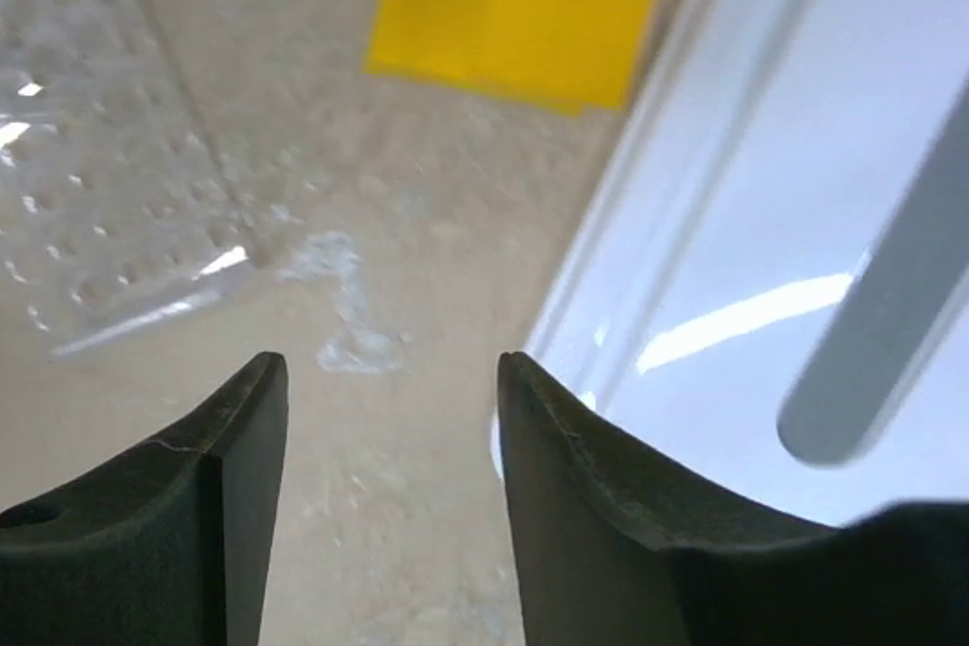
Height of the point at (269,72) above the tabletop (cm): 0.0
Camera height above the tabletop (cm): 28.8
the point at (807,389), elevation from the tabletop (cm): 1.6
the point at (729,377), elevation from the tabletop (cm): 1.5
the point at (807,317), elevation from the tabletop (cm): 1.6
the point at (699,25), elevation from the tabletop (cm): 0.0
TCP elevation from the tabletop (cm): 14.7
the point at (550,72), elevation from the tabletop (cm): 9.2
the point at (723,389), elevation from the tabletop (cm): 1.5
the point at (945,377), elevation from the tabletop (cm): 1.7
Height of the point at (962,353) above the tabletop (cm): 1.6
